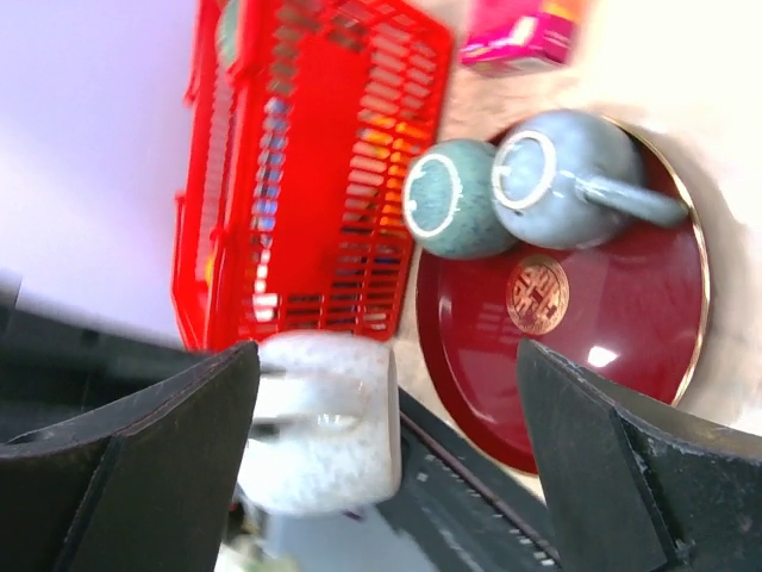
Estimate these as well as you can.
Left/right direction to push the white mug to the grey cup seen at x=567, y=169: right.
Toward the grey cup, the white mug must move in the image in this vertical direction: up.
